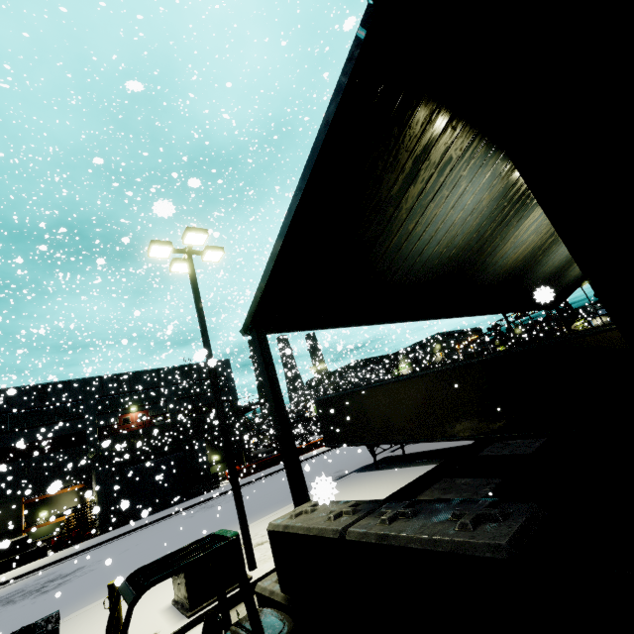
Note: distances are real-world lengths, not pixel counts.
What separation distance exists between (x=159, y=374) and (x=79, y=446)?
10.4 metres

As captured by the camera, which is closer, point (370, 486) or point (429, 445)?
point (370, 486)

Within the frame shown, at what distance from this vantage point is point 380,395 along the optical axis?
1488 centimetres

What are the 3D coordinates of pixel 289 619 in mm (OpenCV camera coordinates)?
(-314, 3487, 3652)

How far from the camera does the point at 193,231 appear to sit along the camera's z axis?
1015cm

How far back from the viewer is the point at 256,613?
3.31 m

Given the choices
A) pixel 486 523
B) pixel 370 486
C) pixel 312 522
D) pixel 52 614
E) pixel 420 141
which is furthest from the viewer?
pixel 370 486

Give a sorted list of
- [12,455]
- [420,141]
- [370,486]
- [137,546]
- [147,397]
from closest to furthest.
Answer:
[420,141], [370,486], [137,546], [12,455], [147,397]

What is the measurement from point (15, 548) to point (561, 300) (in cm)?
4119

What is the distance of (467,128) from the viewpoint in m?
6.25

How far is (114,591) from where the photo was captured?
6.59 m

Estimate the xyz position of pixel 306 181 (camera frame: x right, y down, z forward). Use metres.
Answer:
(-0.17, -2.26, 5.31)

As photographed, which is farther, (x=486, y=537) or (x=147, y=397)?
(x=147, y=397)

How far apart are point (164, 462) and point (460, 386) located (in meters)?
28.2

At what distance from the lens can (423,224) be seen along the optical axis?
7715 mm

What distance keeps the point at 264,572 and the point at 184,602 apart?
1.80 meters

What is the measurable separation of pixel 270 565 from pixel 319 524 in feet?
17.8

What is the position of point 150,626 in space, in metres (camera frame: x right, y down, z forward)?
(-3.63, 6.74, 6.90)

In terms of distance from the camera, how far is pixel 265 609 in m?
4.02

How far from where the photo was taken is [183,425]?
38438 mm

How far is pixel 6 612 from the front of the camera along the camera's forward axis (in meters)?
12.7

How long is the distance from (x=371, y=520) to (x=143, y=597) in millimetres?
9094

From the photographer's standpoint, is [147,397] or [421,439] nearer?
[421,439]
